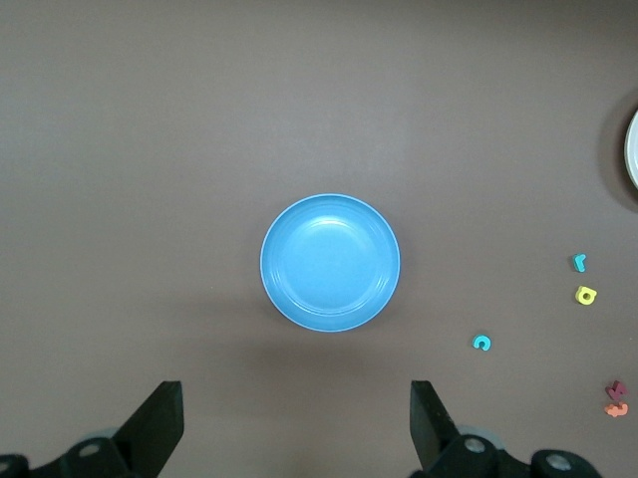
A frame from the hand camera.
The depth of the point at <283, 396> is 58.8 cm.
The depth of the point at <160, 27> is 54.3 cm.
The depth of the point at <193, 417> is 59.0 cm.
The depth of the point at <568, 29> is 54.9 cm.
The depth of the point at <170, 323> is 57.8 cm.
